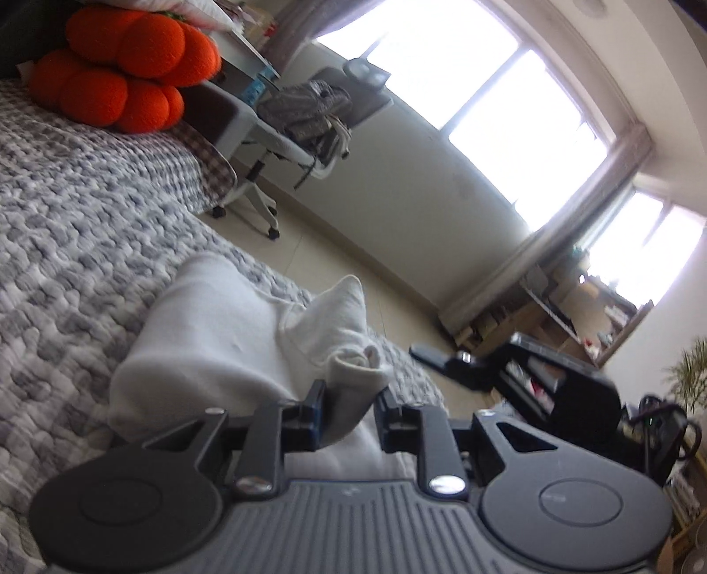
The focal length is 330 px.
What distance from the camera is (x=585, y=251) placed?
7.088 feet

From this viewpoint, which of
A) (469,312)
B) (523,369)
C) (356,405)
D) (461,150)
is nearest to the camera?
(356,405)

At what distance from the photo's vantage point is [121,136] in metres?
0.421

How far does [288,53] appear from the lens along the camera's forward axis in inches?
62.41

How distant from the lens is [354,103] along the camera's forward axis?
4.953 feet

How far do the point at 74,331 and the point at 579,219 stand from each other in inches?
110.58

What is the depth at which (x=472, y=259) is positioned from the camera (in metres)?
2.422

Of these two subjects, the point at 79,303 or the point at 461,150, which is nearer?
the point at 79,303

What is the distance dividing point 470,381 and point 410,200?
222.8 centimetres

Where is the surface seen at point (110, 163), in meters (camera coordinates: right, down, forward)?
(-0.298, -0.184, 0.302)

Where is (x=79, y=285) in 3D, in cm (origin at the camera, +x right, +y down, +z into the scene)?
(-19.7, -1.8, 18.2)

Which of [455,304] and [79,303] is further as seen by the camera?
[455,304]

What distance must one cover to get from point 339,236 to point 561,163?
1921mm

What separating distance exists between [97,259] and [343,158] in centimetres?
157.5

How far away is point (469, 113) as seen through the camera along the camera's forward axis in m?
1.949

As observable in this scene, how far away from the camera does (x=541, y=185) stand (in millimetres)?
2170

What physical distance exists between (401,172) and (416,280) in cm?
82.3

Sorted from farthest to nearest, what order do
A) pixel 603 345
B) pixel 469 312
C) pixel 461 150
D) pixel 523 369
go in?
pixel 469 312, pixel 461 150, pixel 603 345, pixel 523 369

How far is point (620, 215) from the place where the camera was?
2061mm

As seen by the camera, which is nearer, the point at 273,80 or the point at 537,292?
the point at 273,80

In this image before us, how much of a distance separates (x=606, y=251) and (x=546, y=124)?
1155mm

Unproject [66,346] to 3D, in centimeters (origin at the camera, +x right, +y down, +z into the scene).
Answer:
(-17.4, 2.2, 14.7)

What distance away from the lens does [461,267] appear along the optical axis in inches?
96.44
